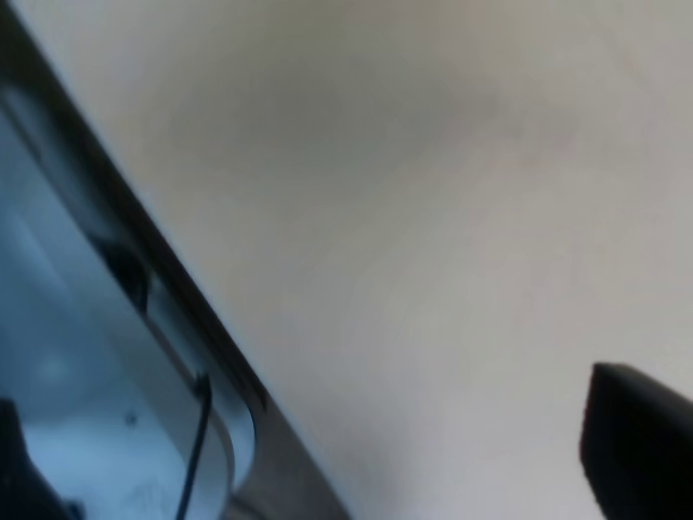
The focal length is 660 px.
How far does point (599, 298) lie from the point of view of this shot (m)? Around 0.333 m.
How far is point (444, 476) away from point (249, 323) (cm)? Around 12.1 cm.
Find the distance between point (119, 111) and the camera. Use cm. Around 33.4 cm.
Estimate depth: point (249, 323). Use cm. Around 32.8 cm.
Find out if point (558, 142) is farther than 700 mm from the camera No.
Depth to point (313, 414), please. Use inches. Around 12.8 in.
